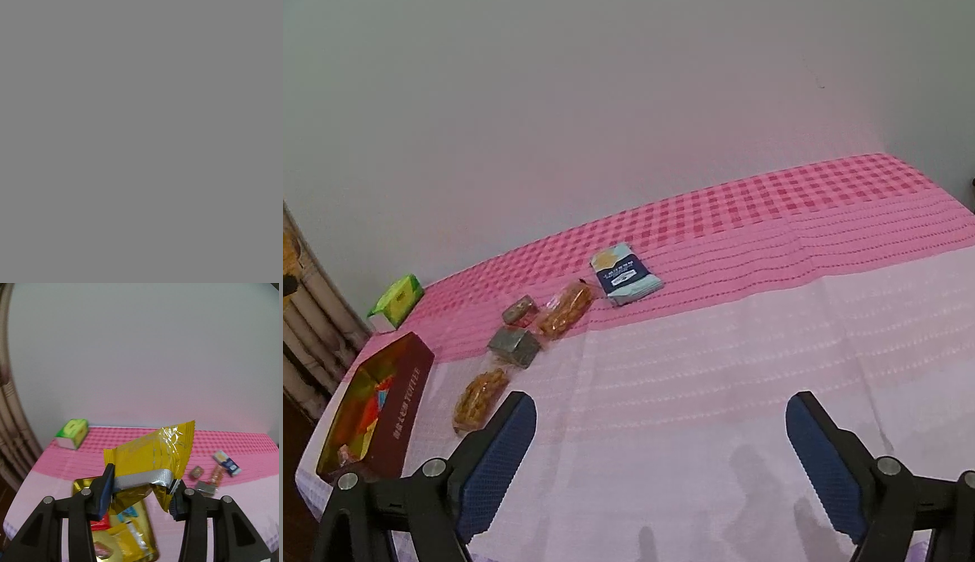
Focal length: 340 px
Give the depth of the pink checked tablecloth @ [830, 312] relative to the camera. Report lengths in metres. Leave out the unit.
0.252

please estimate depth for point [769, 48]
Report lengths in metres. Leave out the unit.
0.395

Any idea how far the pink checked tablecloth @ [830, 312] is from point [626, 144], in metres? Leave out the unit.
0.406

